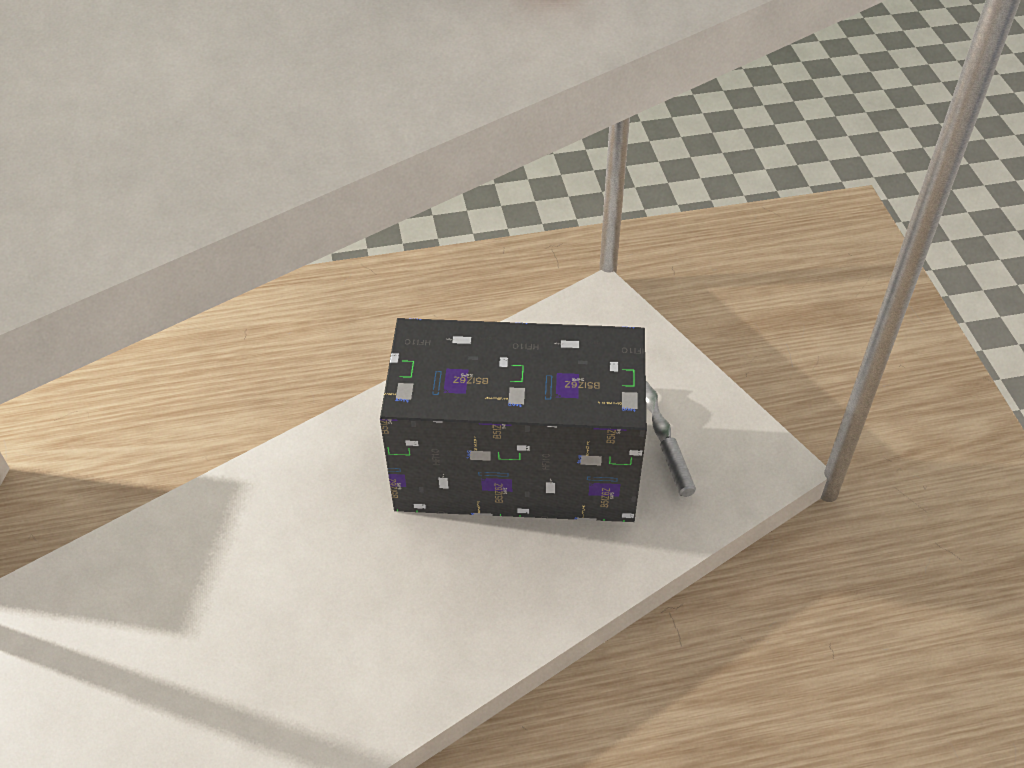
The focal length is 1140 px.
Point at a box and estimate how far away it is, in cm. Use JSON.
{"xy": [515, 419], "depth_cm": 51.5}
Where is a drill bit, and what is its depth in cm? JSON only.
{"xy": [669, 446], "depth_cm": 58.8}
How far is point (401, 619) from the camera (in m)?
0.54
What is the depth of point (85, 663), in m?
0.52
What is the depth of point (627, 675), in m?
0.54
